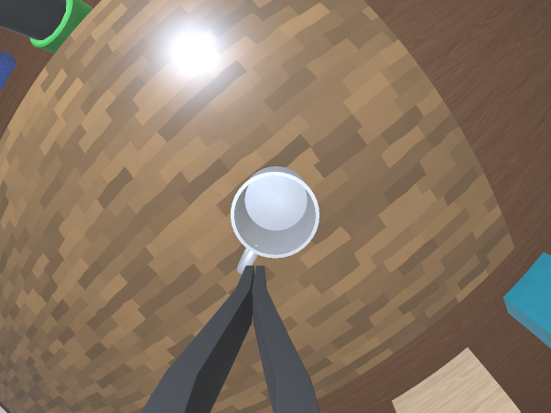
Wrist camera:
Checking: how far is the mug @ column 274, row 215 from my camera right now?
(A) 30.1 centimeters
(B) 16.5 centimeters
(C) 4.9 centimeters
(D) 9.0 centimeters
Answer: (A) 30.1 centimeters
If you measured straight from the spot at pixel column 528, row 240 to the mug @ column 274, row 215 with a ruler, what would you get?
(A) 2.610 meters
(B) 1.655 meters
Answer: (B) 1.655 meters
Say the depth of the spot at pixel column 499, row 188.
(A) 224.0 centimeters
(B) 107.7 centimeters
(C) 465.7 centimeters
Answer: (B) 107.7 centimeters
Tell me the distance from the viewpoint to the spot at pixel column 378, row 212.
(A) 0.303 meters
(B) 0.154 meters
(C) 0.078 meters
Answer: (A) 0.303 meters
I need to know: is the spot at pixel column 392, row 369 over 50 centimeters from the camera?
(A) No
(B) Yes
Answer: (B) Yes
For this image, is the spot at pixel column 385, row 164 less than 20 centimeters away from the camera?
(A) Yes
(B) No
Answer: (B) No
